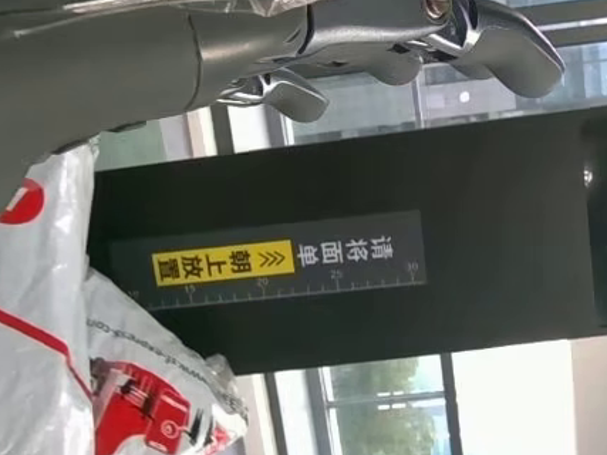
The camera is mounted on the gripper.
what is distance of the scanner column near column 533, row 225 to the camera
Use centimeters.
Around 37cm.

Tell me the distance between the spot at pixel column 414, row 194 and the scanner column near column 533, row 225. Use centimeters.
Around 8cm.

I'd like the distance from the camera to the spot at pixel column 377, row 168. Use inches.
Around 15in.

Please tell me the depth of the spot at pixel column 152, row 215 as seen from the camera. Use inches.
Around 17in.

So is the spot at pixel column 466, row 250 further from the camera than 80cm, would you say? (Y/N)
N.

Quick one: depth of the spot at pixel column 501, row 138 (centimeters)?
Around 37cm.

